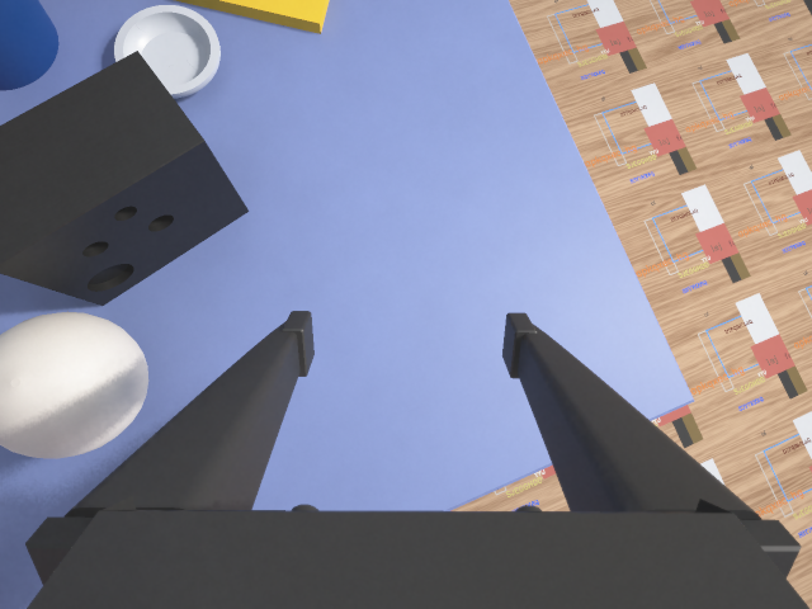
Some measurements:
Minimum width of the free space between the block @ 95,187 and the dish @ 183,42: 3 centimeters
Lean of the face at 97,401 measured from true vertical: 40 degrees
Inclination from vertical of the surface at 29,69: 8 degrees
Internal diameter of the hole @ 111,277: 2 centimeters
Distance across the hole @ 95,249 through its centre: 1 centimeter
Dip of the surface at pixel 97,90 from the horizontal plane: 0 degrees
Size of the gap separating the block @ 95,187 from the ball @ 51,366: 1 centimeter
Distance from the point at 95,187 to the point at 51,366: 7 centimeters
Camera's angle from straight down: 11 degrees
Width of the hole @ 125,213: 1 centimeter
